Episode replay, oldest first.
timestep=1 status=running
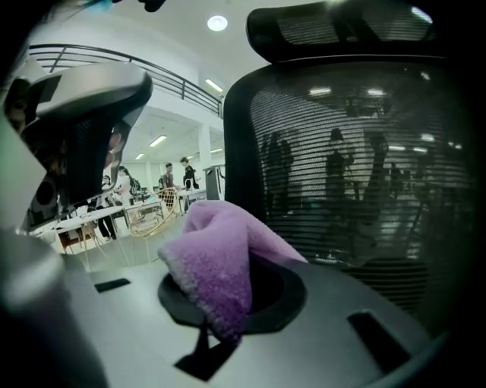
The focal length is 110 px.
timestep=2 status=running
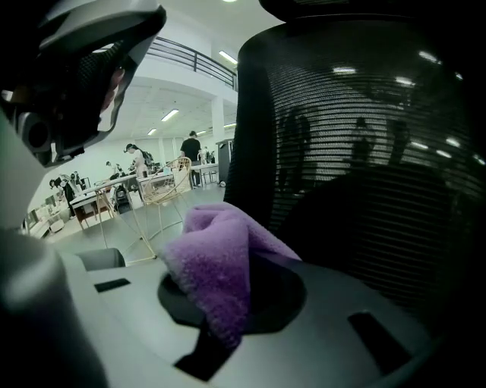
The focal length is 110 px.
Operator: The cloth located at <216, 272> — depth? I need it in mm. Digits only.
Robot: 64
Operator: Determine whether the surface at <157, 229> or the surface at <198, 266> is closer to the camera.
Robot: surface at <198, 266>
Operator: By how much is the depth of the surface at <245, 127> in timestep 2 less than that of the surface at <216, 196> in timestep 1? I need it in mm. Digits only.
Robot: 2142
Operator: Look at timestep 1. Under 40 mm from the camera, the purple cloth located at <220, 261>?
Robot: nope
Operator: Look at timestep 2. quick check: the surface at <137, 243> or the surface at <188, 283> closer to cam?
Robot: surface at <188, 283>
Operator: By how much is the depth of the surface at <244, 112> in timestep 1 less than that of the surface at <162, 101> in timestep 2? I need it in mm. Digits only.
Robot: 2057
